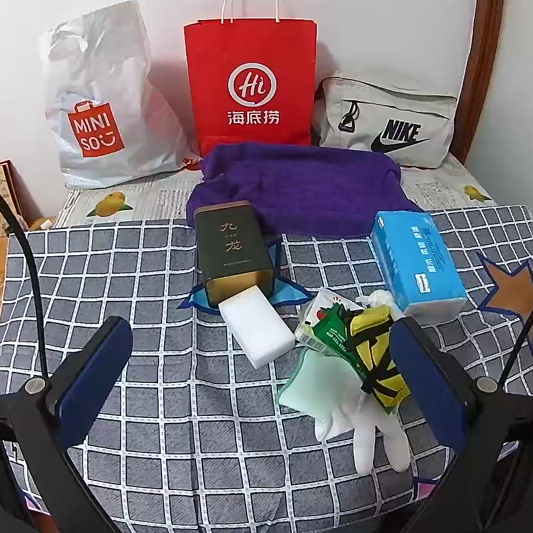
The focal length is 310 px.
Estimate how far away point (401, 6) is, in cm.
51.4
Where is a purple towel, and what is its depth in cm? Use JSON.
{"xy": [301, 189], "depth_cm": 52.5}
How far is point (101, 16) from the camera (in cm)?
31.2
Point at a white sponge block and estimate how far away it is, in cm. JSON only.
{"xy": [251, 318], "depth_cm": 31.6}
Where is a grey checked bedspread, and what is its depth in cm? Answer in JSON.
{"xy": [190, 445], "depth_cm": 23.7}
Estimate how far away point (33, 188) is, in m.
0.689
